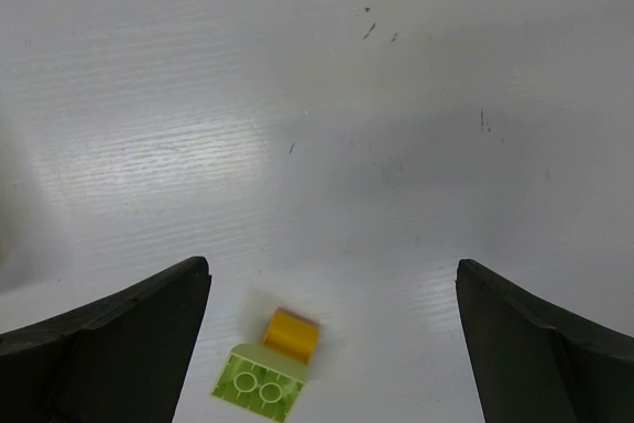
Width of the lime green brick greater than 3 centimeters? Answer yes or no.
Yes
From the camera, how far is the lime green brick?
In camera coordinates, the lime green brick has a depth of 24.9 centimeters.
